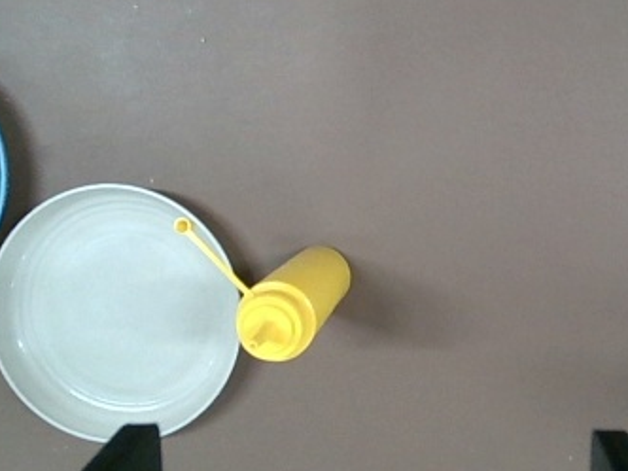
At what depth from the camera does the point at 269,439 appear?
23.71 inches

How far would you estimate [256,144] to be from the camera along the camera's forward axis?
22.50 inches

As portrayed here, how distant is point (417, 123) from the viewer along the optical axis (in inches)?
21.39

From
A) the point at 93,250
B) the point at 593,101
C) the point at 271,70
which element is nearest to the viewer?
the point at 593,101

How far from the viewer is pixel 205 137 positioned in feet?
1.900

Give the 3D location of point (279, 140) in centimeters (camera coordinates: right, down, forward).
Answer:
(-2.6, -7.3, 56.7)

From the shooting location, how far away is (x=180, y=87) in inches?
22.76

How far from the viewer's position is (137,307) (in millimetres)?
602

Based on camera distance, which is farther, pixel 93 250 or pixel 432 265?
pixel 93 250

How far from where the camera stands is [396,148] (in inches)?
21.61

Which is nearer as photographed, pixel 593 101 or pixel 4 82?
pixel 593 101

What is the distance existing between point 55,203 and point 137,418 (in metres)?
0.177

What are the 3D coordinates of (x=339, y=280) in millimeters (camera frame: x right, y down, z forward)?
(20, 32, 535)

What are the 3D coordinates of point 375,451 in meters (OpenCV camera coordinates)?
(0.050, 0.168, 0.586)

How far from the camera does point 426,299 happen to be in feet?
1.838

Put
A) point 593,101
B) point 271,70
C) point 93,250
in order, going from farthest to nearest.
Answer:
point 93,250, point 271,70, point 593,101

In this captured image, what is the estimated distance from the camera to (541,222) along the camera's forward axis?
534 mm

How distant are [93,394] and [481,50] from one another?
402 millimetres

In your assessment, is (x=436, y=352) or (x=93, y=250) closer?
(x=436, y=352)

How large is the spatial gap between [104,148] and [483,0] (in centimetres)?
31.3

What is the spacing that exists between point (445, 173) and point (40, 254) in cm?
31.7

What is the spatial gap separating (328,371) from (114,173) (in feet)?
0.746

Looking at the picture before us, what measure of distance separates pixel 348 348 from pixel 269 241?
0.104 meters
